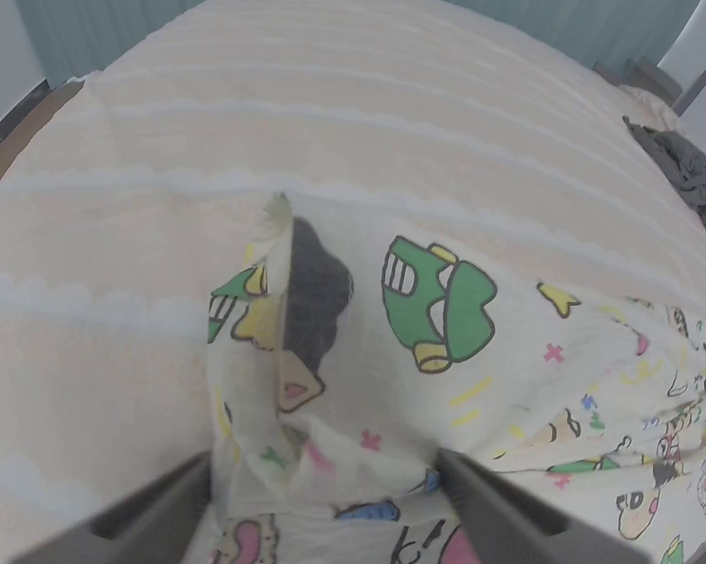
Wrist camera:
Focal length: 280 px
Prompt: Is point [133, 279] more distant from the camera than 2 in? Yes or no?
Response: yes

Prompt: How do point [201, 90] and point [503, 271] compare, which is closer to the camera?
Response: point [503, 271]

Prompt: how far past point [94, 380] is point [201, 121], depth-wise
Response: 3.2 in

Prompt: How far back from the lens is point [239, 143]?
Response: 5.8 in

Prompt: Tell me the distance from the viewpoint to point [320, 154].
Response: 6.0 in

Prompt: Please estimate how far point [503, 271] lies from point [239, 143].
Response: 6.2 in

